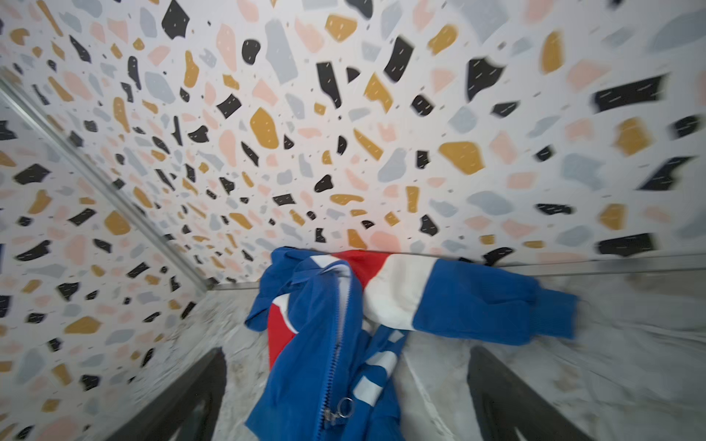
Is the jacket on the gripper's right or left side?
The answer is left.
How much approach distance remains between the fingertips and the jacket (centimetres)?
The jacket is 21.5 centimeters ahead.
